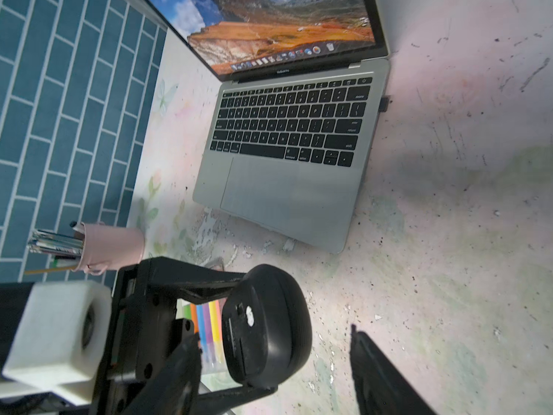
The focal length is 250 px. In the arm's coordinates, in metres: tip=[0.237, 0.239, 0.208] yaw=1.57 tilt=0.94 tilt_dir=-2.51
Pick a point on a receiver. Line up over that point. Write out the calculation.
Receiver: at (386, 104)
Going straight down, the gripper lands at: (398, 299)
Gap right in the image ≈ 0.011 m (as if seen from straight overhead; perspective puts the point's pixel left of the landing spot)
Gap up in the image ≈ 0.194 m
Image right, in the arm's axes = (cos(yaw), sin(yaw)) = (cos(1.57), sin(1.57)) = (0.001, 1.000)
Image up, in the arm's axes = (-sin(yaw), cos(yaw)) = (-1.000, 0.001)
Move = gap right * image right + gap up * image up = 0.011 * (0.001, 1.000) + 0.194 * (-1.000, 0.001) = (-0.194, 0.011) m
Goal = tip + move = (0.237, 0.239) + (-0.194, 0.011) = (0.043, 0.250) m
Length of the move = sqrt((-0.194)^2 + 0.011^2) = 0.194 m
Lined up already (within 0.02 m)? 0.194 >= 0.02, so no
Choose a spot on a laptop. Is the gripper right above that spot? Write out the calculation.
Laptop: at (290, 201)
Going straight down, the gripper lands at: (398, 299)
Gap right in the image ≈ -0.117 m
Gap up in the image ≈ 0.107 m
Image right, in the arm's axes = (cos(yaw), sin(yaw)) = (cos(1.57), sin(1.57)) = (0.001, 1.000)
Image up, in the arm's axes = (-sin(yaw), cos(yaw)) = (-1.000, 0.001)
Move = gap right * image right + gap up * image up = -0.117 * (0.001, 1.000) + 0.107 * (-1.000, 0.001) = (-0.107, -0.117) m
Goal = tip + move = (0.237, 0.239) + (-0.107, -0.117) = (0.130, 0.122) m
Length of the move = sqrt((-0.107)^2 + (-0.117)^2) = 0.159 m
Lined up (within 0.02 m)? 0.159 >= 0.02, so no
